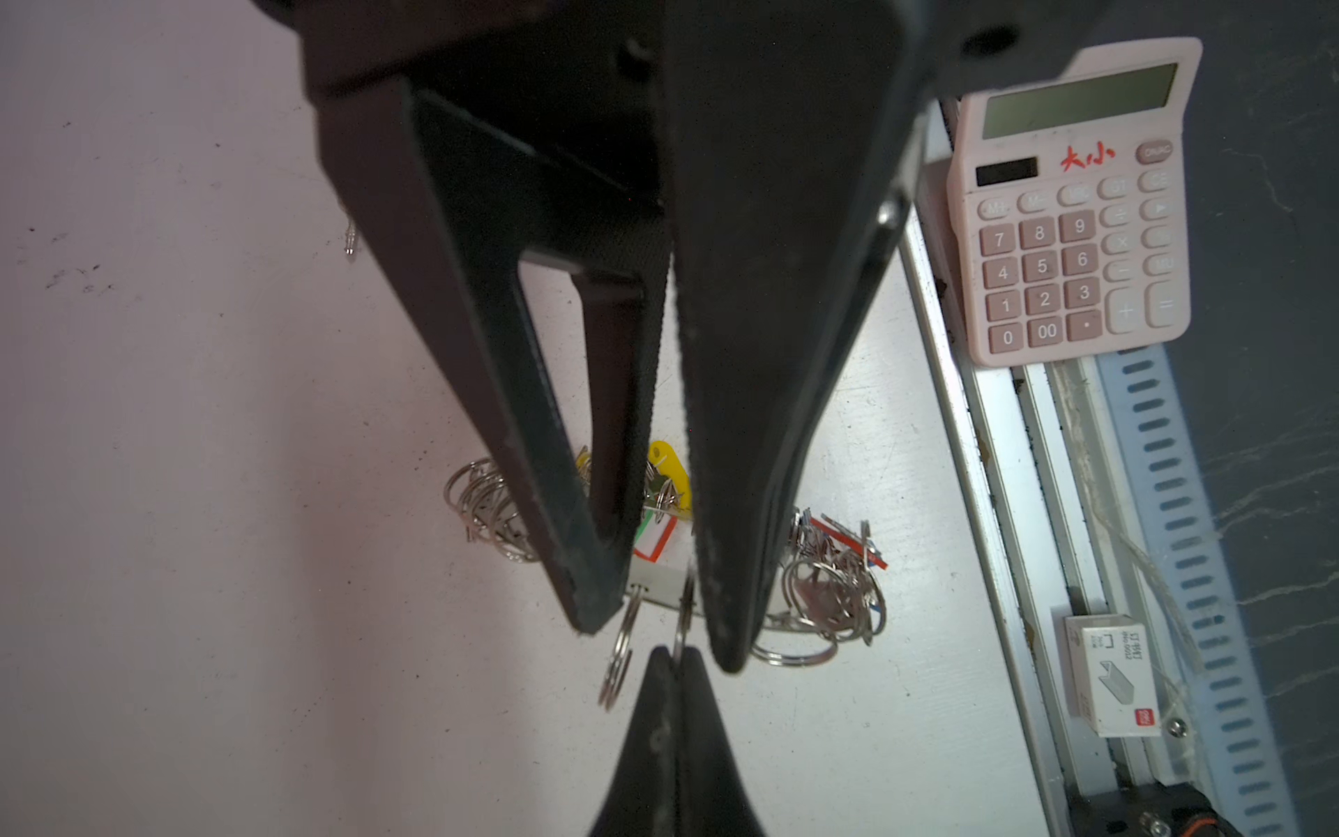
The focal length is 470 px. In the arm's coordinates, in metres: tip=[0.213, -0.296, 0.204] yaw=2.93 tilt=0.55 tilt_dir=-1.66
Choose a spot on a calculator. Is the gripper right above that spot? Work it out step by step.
Calculator: at (1067, 176)
Going straight down, the gripper lands at: (694, 524)
Error right in the image: about 0.205 m
Error up in the image: about 0.183 m
Image right, in the arm's axes = (cos(yaw), sin(yaw)) = (cos(2.93), sin(2.93)) = (-0.978, 0.210)
Image up, in the arm's axes = (-sin(yaw), cos(yaw)) = (-0.210, -0.978)
Move = error right * image right + error up * image up = 0.205 * (-0.978, 0.210) + 0.183 * (-0.210, -0.978) = (-0.239, -0.136) m
Goal = tip + move = (0.213, -0.296) + (-0.239, -0.136) = (-0.026, -0.432) m
Distance to move = sqrt((-0.239)^2 + (-0.136)^2) = 0.275 m
Lined up (within 0.02 m)? 0.275 >= 0.02, so no
